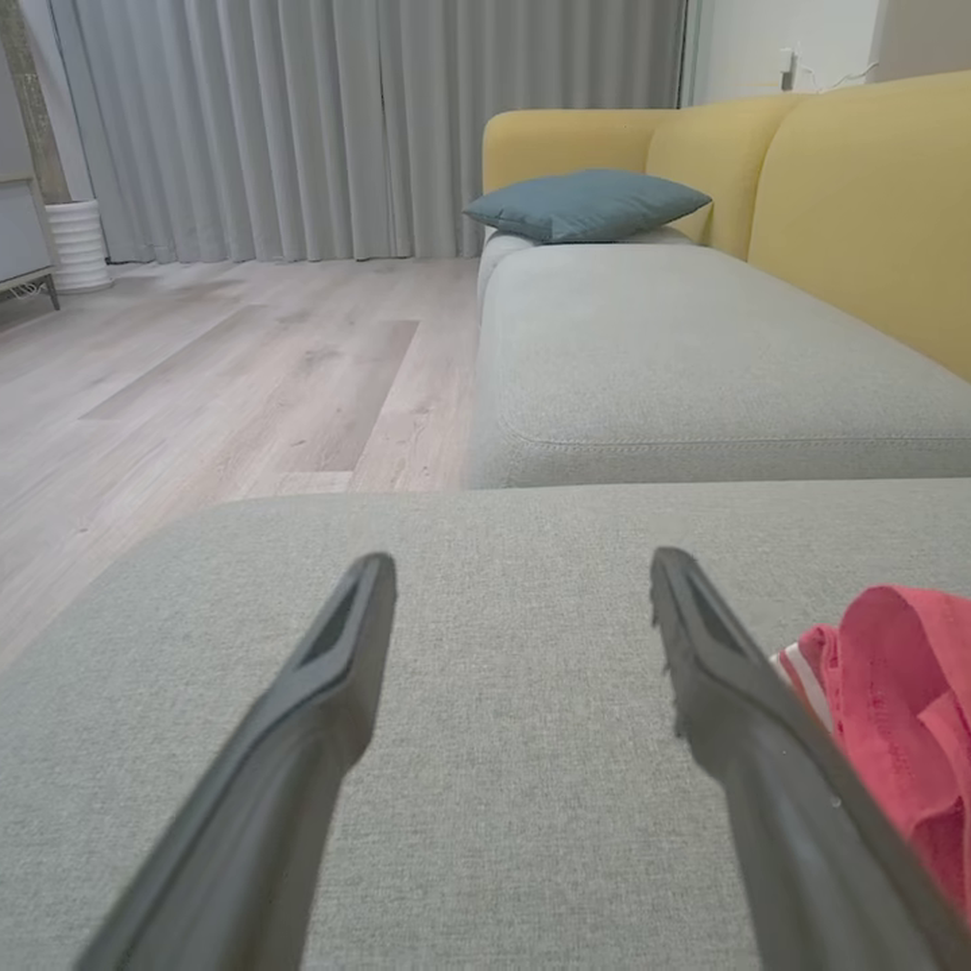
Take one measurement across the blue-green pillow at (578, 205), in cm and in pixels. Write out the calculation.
True span: about 63.9 cm
Endpoints: (467, 208), (708, 203)
Span in the image = sqrt((708 - 467)^2 + (208 - 203)^2) = 241 px
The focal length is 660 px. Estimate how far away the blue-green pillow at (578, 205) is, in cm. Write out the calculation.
Distance = focal length * true span / span in the image = 660 * 63.9 / 241 = 175.0 cm
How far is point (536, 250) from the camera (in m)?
1.479
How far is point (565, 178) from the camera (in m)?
1.755
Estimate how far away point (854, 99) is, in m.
1.137
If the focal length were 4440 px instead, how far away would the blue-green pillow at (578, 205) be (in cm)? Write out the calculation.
Distance = focal length * true span / span in the image = 4440 * 63.9 / 241 = 1177.2 cm
